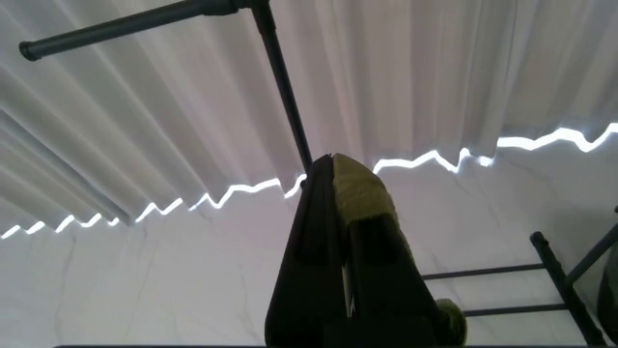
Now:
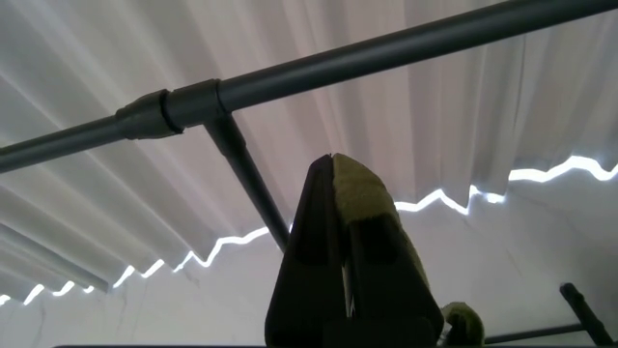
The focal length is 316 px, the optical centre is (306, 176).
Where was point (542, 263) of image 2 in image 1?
[519, 217]
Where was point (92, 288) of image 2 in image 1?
[117, 221]
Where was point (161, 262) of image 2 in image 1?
[180, 201]
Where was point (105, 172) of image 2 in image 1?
[139, 108]
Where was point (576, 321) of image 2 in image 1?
[539, 261]
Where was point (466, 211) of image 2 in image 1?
[457, 170]
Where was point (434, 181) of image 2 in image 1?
[429, 142]
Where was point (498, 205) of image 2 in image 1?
[488, 168]
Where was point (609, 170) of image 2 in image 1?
[592, 142]
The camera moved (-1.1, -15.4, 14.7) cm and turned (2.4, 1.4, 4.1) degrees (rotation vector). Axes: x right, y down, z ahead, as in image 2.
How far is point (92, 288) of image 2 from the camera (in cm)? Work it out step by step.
Same point in image 1: (117, 221)
Lens distortion: small
With the camera's turn undone = (117, 221) rotated by (-2.4, -1.4, -4.1) degrees = (109, 249)
Shift in y = 249 - 288 = -39 px
Pixels from centre = 249 - 176 = 73 px
Depth = (focal length × move down - pixels from centre × move ahead) / shift = (316 × (-15.4) - 73 × 14.7) / (-39) = (-4866.4 - 1073.1) / (-39) = -5939.5 / (-39) = 152.3 cm
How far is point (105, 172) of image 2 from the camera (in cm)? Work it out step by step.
Same point in image 1: (139, 108)
Lens distortion: small
With the camera's turn undone = (139, 108) rotated by (-2.4, -1.4, -4.1) degrees = (126, 133)
Shift in y = 133 - 172 = -39 px
Pixels from centre = 133 - 176 = -43 px
Depth = (focal length × move down - pixels from centre × move ahead) / shift = (316 × (-15.4) - (-43) × 14.7) / (-39) = (-4866.4 - (-632.1)) / (-39) = -4234.3 / (-39) = 108.6 cm
